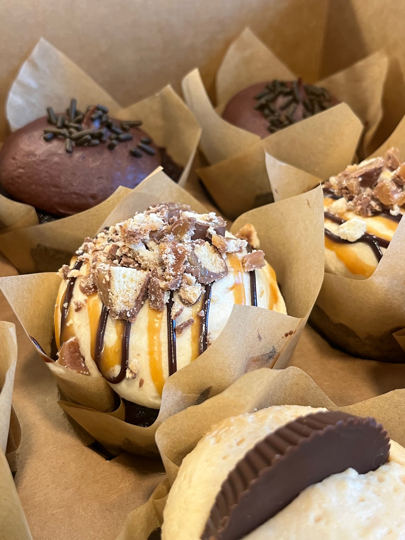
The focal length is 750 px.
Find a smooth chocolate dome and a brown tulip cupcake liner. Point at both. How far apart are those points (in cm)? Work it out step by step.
Smooth chocolate dome: at (276, 106), depth ≈ 37.7 cm
Brown tulip cupcake liner: at (284, 141), depth ≈ 34.5 cm
Difference across the image ≈ 2.3 cm
Depth difference = 37.7 - 34.5 = 3.2 cm
Distance = √(difference across the image² + depth difference²) = √(2.3² + 3.2²) = 3.9 cm
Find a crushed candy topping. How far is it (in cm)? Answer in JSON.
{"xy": [158, 261], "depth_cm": 25.5}
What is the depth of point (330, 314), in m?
0.30
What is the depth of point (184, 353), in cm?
24.8
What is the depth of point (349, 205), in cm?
29.5
